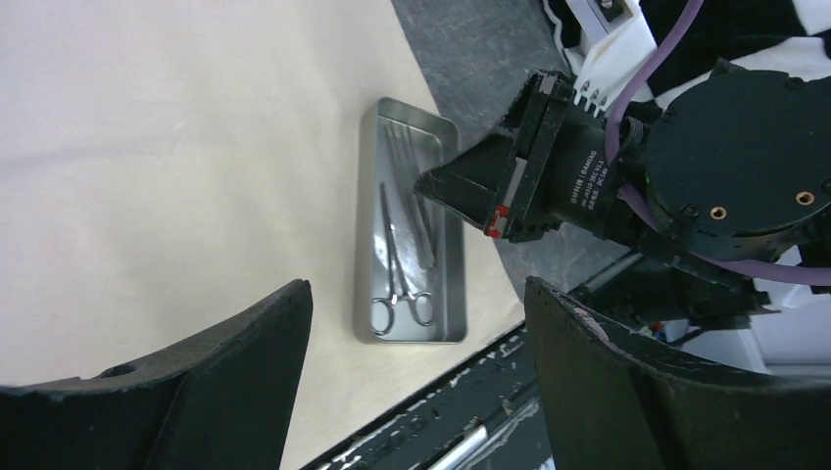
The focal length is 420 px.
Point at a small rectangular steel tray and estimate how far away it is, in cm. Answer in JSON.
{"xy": [408, 136], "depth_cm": 39.0}
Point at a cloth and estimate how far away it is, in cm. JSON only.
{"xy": [185, 103], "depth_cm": 28.7}
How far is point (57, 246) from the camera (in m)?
0.23
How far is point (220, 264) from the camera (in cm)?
27.5
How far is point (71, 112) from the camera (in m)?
0.25
